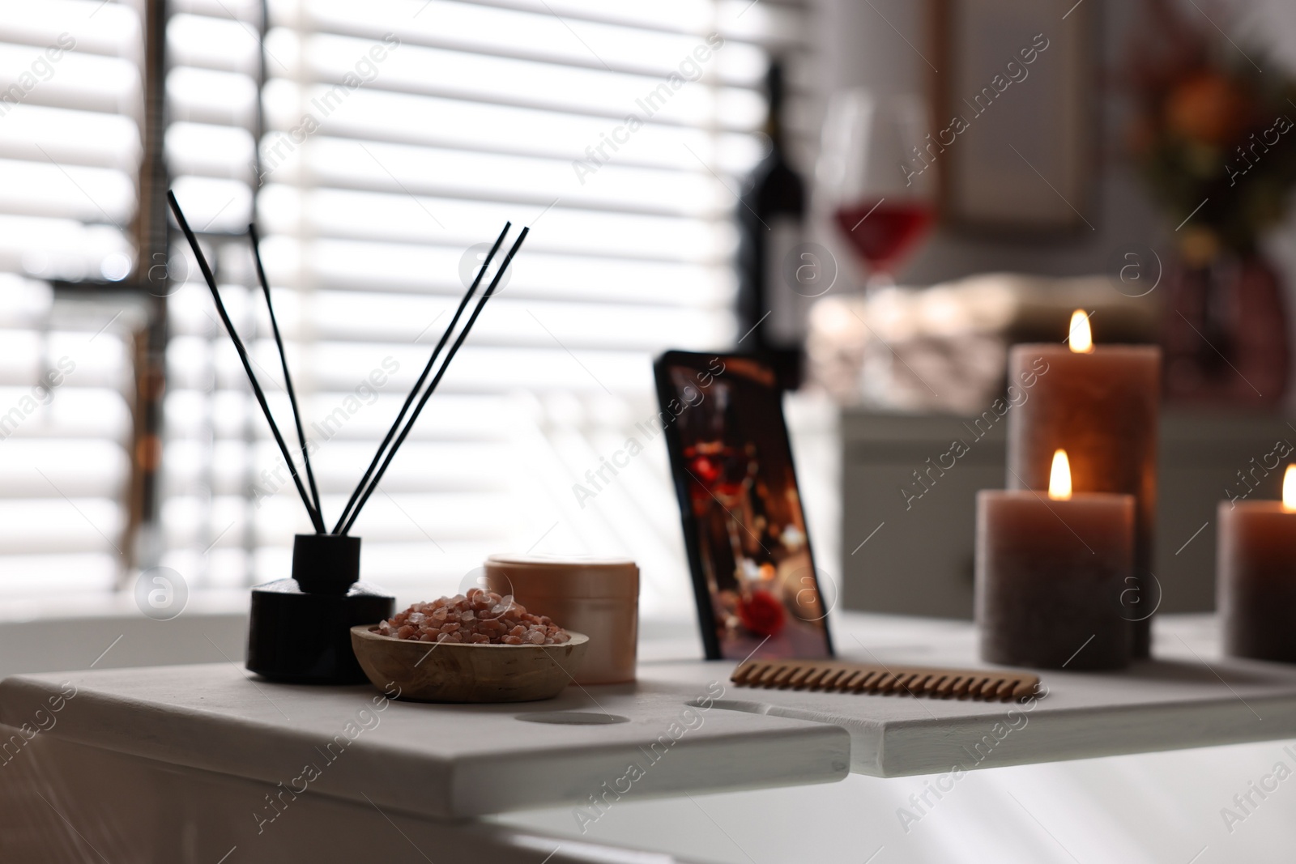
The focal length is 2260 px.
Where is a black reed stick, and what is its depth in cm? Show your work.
Pixel: (244, 355)
Endpoints: (168, 189), (321, 531)
Size in pixels = sqrt((321 - 168)^2 + (531 - 189)^2) = 375 px
Real size ≈ 17.1 cm
Depth = focal length * real size / size in pixels = 2260 * 17.1 / 375 = 103.1 cm
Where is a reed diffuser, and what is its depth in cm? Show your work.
Pixel: (330, 557)
Endpoints: (300, 682), (505, 223)
Size in pixels = sqrt((505 - 300)^2 + (682 - 223)^2) = 503 px
Real size ≈ 22.2 cm
Depth = focal length * real size / size in pixels = 2260 * 22.2 / 503 = 99.7 cm
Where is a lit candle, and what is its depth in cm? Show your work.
Pixel: (1095, 436)
Endpoints: (1072, 315), (1147, 654)
Size in pixels = sqrt((1147 - 1072)^2 + (654 - 315)^2) = 347 px
Real size ≈ 18.5 cm
Depth = focal length * real size / size in pixels = 2260 * 18.5 / 347 = 120.5 cm
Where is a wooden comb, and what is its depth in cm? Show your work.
Pixel: (885, 680)
Endpoints: (735, 673), (1036, 686)
Size in pixels = sqrt((1036 - 735)^2 + (686 - 673)^2) = 301 px
Real size ≈ 13.6 cm
Depth = focal length * real size / size in pixels = 2260 * 13.6 / 301 = 102.1 cm
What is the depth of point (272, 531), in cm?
232.9
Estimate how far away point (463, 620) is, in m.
0.95
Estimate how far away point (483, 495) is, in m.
2.50
